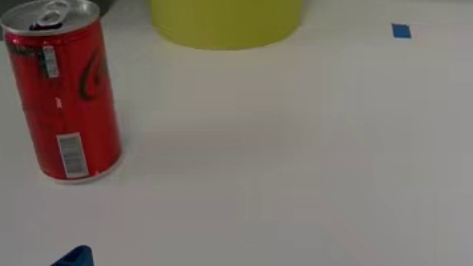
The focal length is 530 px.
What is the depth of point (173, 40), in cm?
51.5
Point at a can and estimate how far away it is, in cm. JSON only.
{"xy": [59, 60], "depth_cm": 28.0}
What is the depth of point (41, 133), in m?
0.304
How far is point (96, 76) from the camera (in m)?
0.300
